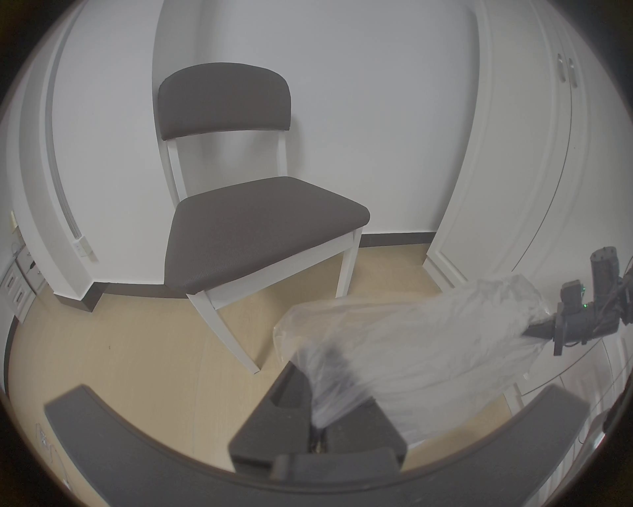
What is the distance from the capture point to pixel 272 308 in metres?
0.649

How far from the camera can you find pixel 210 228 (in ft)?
0.848

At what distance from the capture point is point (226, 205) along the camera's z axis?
0.334 m

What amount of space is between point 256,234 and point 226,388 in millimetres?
502

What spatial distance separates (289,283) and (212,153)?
638 mm

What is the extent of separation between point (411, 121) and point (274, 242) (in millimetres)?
841

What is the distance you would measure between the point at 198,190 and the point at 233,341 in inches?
25.25

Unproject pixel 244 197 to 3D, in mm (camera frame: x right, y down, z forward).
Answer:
(-169, -132, 369)

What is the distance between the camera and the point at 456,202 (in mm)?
602

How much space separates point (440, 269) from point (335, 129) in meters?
0.818

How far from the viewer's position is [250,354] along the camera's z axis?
1.629ft

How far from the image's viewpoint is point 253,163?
617mm

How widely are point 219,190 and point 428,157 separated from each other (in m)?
0.947

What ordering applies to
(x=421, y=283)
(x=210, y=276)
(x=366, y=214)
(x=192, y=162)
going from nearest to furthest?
(x=210, y=276)
(x=366, y=214)
(x=192, y=162)
(x=421, y=283)

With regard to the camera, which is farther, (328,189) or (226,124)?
(328,189)

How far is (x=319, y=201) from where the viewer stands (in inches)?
14.28

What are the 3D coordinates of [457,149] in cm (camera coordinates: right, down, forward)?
(77.7, -58.0, 68.1)

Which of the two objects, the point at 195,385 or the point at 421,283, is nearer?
the point at 195,385

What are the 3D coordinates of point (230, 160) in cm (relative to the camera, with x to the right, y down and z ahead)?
(-34.5, -37.3, 58.8)

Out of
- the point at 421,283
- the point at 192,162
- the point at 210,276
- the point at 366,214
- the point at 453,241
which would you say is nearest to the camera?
the point at 210,276

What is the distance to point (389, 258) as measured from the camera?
3.050 feet

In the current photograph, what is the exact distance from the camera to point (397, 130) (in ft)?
2.020

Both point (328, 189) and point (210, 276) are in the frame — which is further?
point (328, 189)
